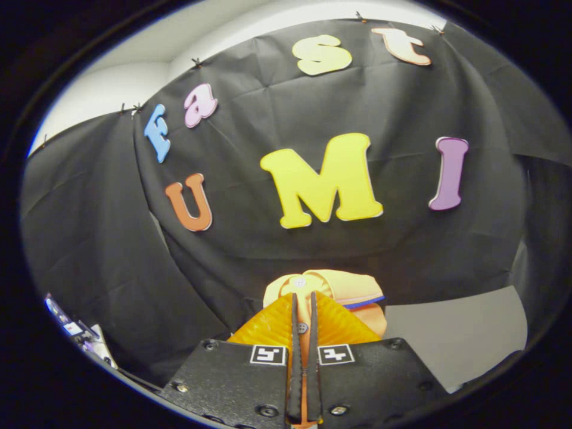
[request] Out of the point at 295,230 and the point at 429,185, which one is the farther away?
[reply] The point at 295,230.
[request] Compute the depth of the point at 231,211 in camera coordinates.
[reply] 31.8 inches.
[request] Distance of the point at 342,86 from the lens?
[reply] 18.6 inches.
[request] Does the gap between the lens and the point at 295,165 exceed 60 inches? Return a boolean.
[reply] False
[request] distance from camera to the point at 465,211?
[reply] 19.7 inches.
